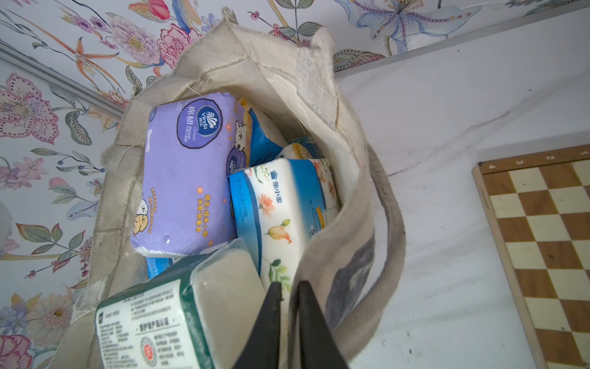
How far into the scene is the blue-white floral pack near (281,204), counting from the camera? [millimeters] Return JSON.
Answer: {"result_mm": 150}
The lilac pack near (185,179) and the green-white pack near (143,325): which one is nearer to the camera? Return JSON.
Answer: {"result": "green-white pack"}
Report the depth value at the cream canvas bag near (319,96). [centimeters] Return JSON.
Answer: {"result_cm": 13.3}
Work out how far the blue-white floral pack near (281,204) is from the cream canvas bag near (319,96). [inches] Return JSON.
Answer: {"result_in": 2.9}
